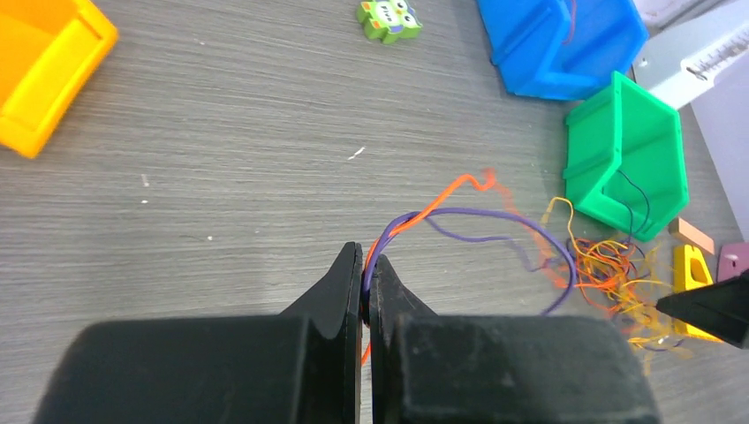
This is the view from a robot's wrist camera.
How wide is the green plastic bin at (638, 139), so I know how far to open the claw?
17.4 centimeters wide.
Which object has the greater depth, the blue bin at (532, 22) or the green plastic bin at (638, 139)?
The green plastic bin, I'd say.
